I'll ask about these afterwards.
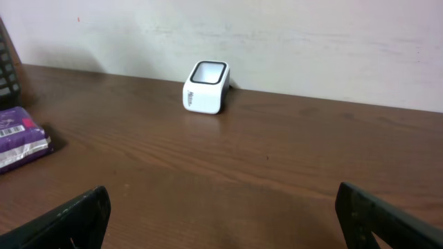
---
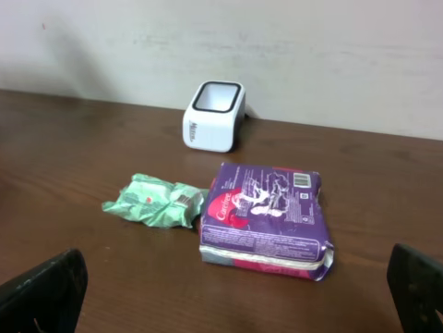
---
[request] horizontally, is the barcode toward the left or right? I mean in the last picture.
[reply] right
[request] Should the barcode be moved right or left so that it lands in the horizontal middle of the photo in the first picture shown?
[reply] right
